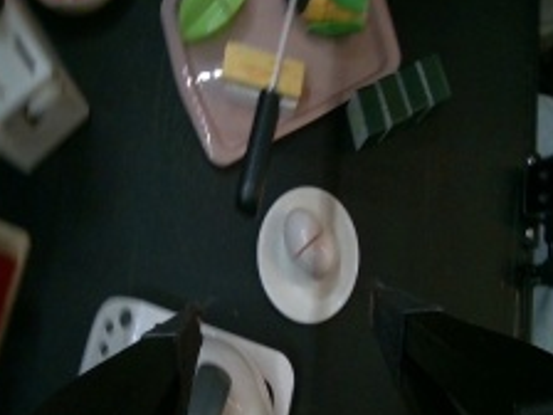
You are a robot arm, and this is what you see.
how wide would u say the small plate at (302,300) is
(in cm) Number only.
11

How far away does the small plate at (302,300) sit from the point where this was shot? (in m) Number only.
0.42

